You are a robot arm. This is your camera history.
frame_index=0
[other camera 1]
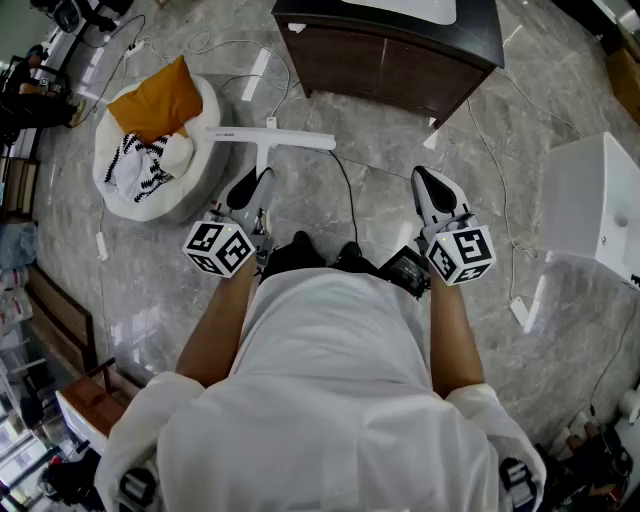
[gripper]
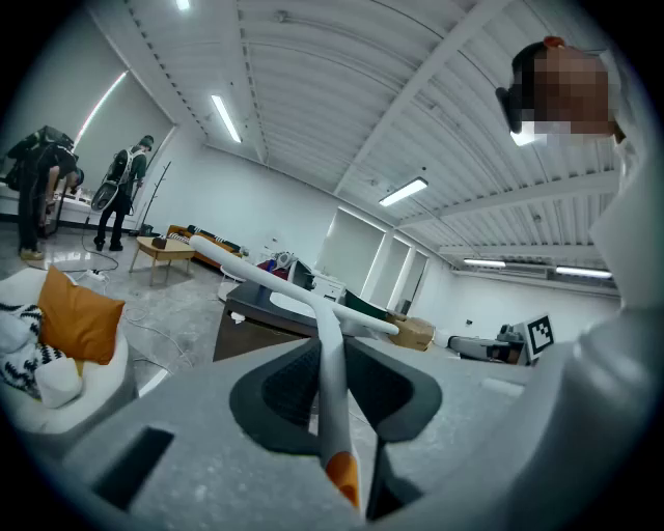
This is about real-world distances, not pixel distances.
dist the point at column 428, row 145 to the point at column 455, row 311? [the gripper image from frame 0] 18 ft
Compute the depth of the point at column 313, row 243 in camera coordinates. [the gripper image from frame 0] 13 ft
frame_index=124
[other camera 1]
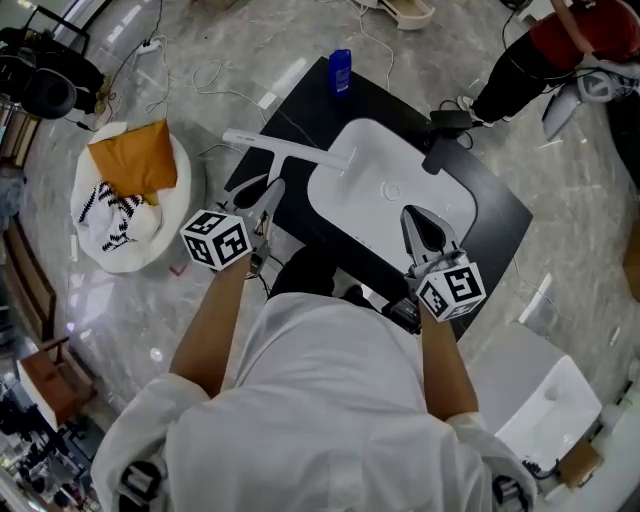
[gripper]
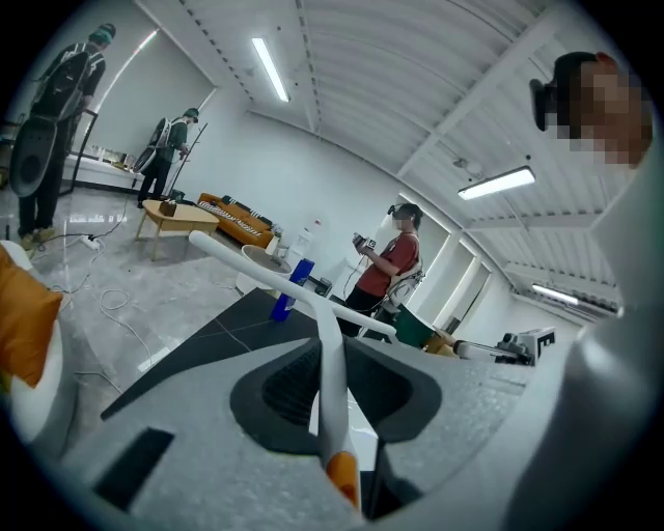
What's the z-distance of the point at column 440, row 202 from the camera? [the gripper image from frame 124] 9 ft
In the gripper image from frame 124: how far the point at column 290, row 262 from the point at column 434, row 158 10 ft
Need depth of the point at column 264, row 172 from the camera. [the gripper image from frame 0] 11 ft
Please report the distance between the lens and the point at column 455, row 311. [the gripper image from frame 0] 15 ft
